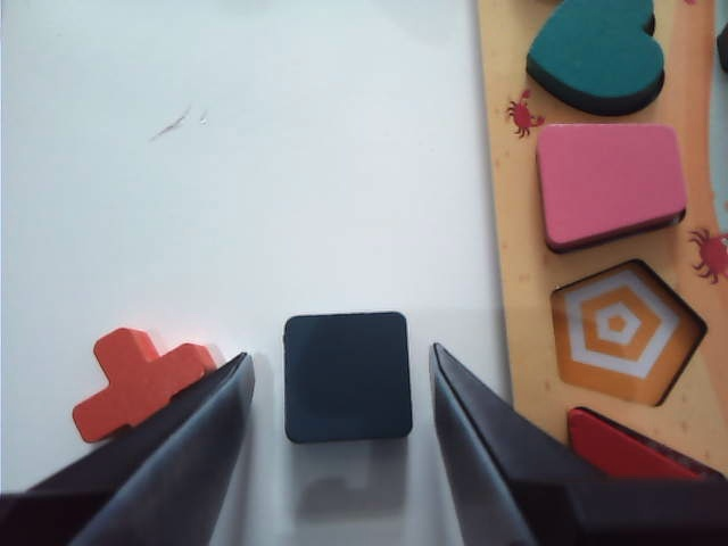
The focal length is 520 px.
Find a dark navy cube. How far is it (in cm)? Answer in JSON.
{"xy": [347, 361], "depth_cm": 11.5}
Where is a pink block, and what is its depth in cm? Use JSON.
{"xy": [612, 182], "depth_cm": 14.2}
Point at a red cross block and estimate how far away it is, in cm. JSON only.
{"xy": [145, 378], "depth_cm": 13.8}
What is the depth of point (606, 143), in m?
0.145
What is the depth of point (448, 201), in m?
0.166
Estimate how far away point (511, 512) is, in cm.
6.4
